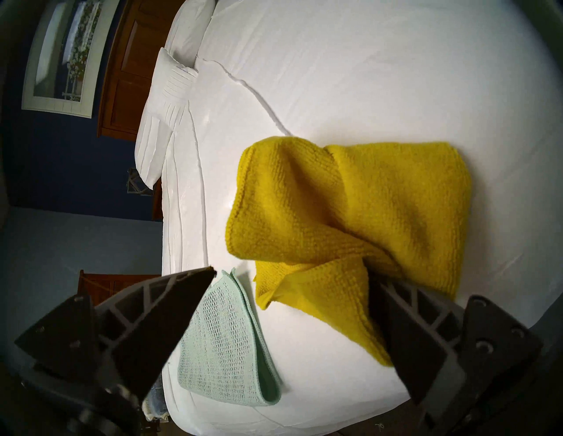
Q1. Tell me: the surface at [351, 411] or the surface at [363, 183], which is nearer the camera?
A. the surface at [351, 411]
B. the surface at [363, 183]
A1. B

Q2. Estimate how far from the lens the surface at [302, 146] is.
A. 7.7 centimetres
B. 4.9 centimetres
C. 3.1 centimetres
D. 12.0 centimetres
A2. D

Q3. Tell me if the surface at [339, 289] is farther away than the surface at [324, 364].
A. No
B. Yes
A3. A

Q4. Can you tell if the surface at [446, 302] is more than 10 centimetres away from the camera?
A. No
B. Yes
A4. A

